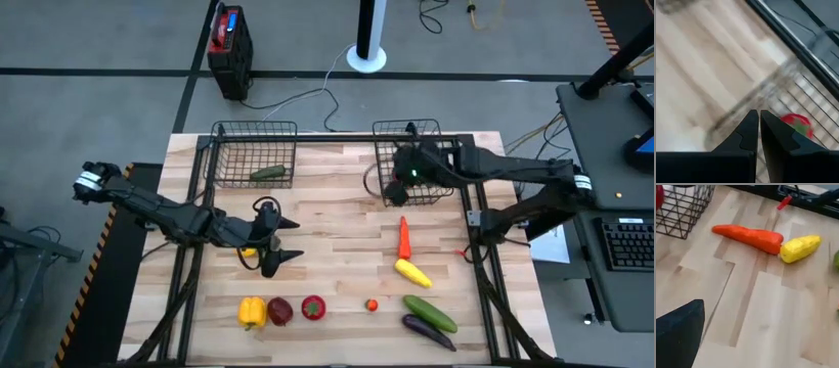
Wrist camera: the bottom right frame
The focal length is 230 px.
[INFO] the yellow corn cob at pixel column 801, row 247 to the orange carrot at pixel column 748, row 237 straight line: 103 mm
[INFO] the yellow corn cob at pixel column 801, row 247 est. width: 41 mm
